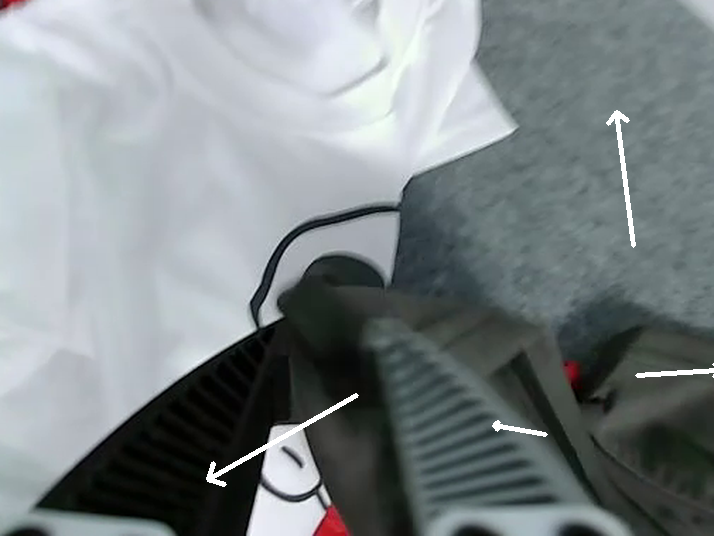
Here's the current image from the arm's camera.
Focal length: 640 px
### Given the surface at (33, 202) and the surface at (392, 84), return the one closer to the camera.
The surface at (33, 202)

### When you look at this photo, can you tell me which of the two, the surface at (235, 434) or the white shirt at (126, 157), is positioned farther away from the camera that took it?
The white shirt at (126, 157)

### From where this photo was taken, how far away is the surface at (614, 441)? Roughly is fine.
Approx. 270 mm

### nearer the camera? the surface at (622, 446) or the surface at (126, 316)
The surface at (126, 316)

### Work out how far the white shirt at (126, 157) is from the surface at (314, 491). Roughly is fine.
Approx. 136 mm

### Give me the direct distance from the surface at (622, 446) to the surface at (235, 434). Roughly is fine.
Approx. 216 mm

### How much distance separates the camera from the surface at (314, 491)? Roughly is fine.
Approx. 231 mm

